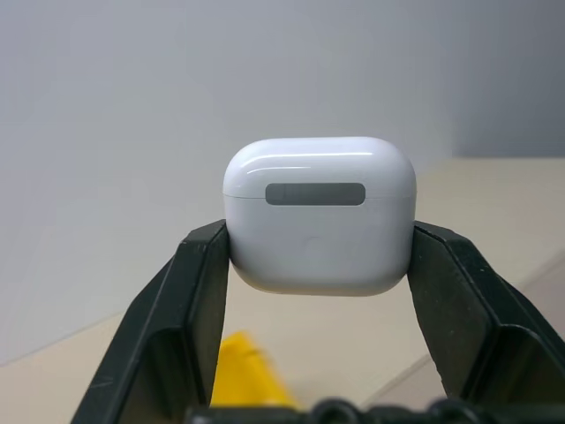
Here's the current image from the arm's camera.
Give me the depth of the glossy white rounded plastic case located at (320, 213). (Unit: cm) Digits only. 8.7
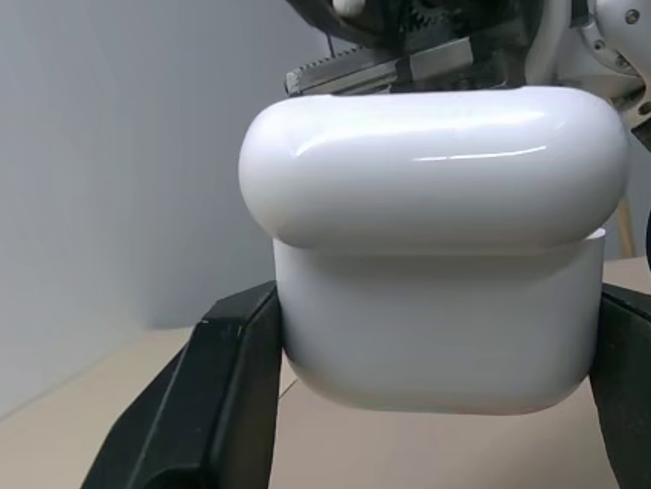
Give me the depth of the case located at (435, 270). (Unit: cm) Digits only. 8.4
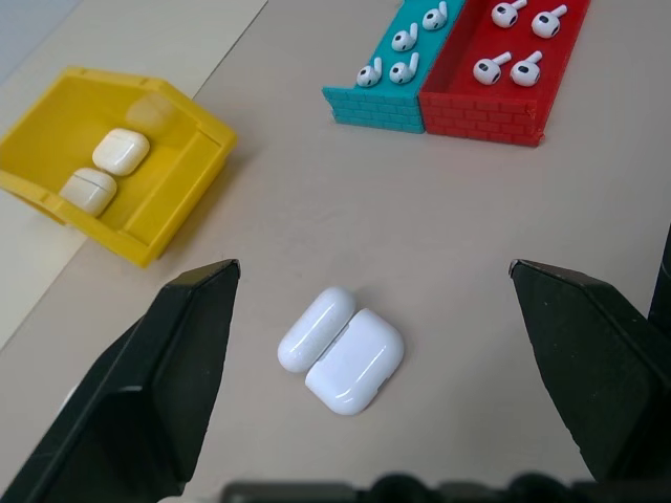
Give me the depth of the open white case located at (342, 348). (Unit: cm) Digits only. 20.0
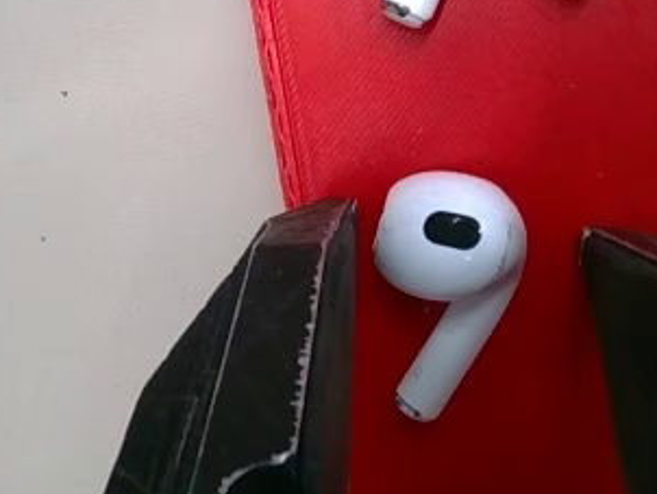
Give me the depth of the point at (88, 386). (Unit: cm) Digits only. 11.7
